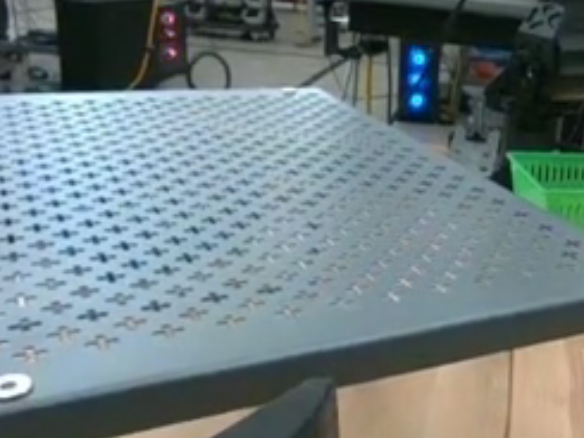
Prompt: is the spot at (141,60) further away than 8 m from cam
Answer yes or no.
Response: No.

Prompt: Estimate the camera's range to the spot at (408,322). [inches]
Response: 7.8

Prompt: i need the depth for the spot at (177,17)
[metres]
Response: 3.937

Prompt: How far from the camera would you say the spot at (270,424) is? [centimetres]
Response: 8.8

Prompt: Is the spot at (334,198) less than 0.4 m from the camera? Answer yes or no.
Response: Yes.

